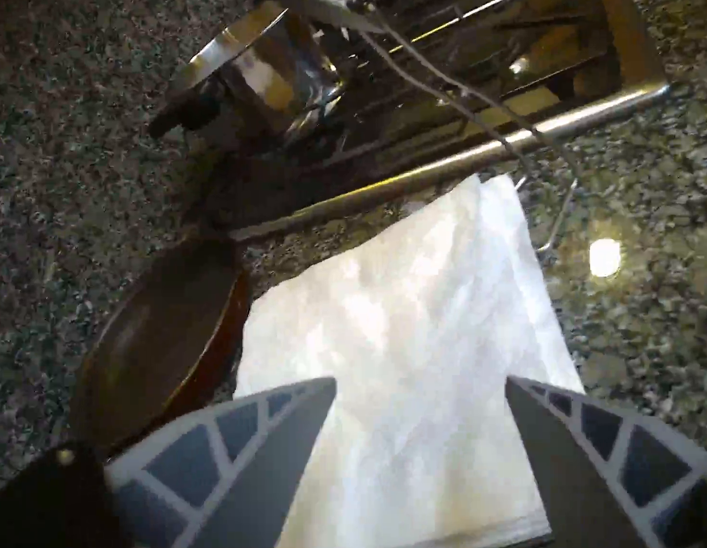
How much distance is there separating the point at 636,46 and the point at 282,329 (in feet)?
1.04

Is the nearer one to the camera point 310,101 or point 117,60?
point 310,101

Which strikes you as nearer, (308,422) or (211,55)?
(308,422)

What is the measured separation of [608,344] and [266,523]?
184 millimetres

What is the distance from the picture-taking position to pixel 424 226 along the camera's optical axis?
0.814 feet

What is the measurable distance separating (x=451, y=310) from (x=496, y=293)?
0.073 ft

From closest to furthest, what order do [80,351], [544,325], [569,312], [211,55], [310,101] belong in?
[544,325]
[569,312]
[310,101]
[80,351]
[211,55]

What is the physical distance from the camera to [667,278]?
0.20 meters

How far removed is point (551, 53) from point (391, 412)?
29.5cm

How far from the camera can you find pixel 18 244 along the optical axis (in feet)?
1.52

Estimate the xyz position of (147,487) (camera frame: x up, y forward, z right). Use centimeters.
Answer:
(-3.2, 7.0, -3.1)

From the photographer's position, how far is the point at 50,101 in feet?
1.68

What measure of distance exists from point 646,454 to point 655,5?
1.337 ft

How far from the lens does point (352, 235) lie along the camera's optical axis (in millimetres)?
384

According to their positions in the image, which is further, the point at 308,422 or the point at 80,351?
the point at 80,351

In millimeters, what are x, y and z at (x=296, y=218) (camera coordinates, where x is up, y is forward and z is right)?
(50, 439, -54)

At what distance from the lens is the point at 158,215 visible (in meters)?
0.60

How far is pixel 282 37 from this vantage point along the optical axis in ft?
1.34

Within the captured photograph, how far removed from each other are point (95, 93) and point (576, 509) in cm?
65.1

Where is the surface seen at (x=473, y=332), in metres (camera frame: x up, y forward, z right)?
(-0.025, 0.195, 0.051)

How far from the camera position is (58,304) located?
0.49m

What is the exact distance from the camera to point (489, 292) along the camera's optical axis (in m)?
0.20

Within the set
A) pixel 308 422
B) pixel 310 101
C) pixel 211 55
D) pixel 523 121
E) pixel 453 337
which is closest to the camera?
pixel 308 422
